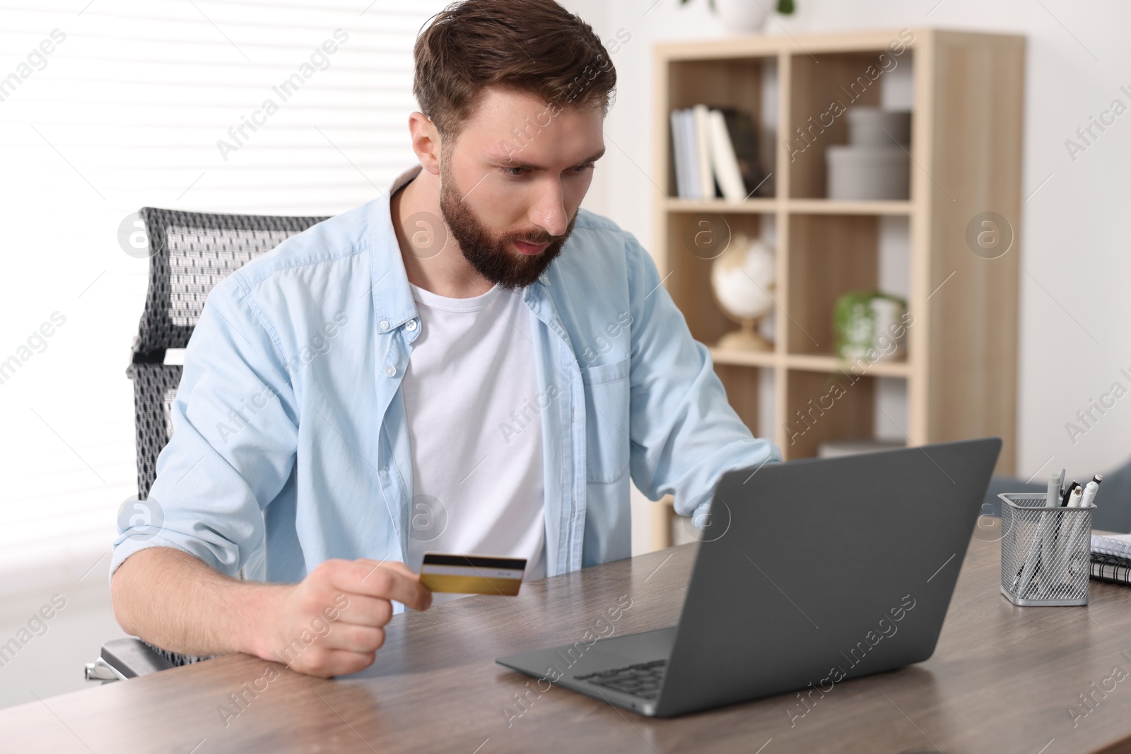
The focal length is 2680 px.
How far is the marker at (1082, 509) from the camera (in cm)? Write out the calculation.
Edge pixels: (1096, 475), (1084, 579)
Physical size across the line of sight ≈ 11.8 cm
Apparent size = √((1096 − 1084)² + (579 − 475)²) = 105 px
Depth = focal length × physical size / apparent size = 2680 × 11.8 / 105 = 301.2 cm
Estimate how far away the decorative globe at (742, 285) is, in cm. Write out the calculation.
Edge pixels: (744, 235), (739, 350)
Physical size across the line of sight ≈ 23.5 cm
Apparent size = √((744 − 739)² + (350 − 235)²) = 115 px
Depth = focal length × physical size / apparent size = 2680 × 23.5 / 115 = 547.7 cm
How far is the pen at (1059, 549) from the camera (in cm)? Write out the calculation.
Edge pixels: (1060, 505), (1058, 604)
Physical size across the line of sight ≈ 11.2 cm
Apparent size = √((1060 − 1058)² + (604 − 505)²) = 99 px
Depth = focal length × physical size / apparent size = 2680 × 11.2 / 99 = 303.2 cm
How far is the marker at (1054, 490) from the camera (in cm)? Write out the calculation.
Edge pixels: (1062, 469), (1056, 506)
Physical size across the line of sight ≈ 4.3 cm
Apparent size = √((1062 − 1056)² + (506 − 469)²) = 37 px
Depth = focal length × physical size / apparent size = 2680 × 4.3 / 37 = 311.5 cm
